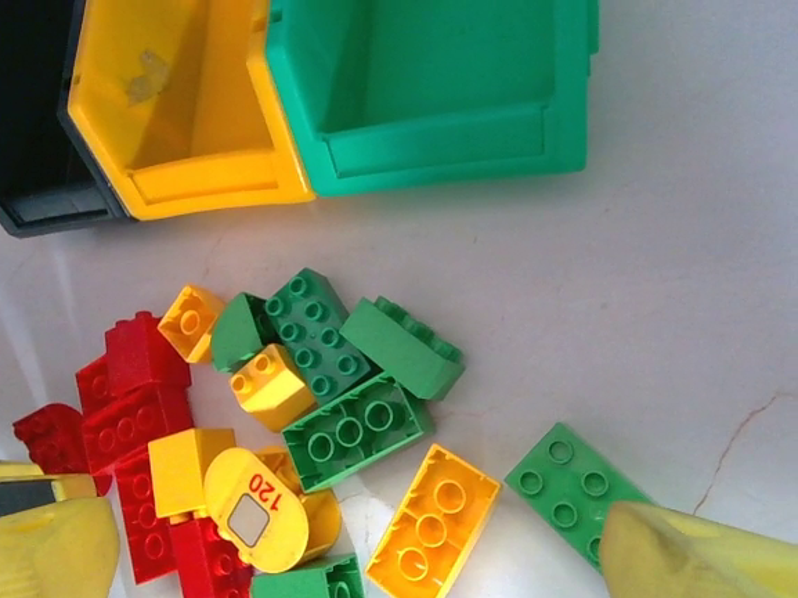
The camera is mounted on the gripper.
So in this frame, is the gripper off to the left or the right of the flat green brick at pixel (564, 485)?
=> left
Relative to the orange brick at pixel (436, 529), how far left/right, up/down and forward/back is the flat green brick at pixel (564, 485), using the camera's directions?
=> right: 0.045 meters, then up: 0.024 meters, then back: 0.021 meters
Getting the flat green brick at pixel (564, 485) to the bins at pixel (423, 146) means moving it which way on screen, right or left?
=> left
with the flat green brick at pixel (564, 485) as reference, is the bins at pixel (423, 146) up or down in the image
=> up
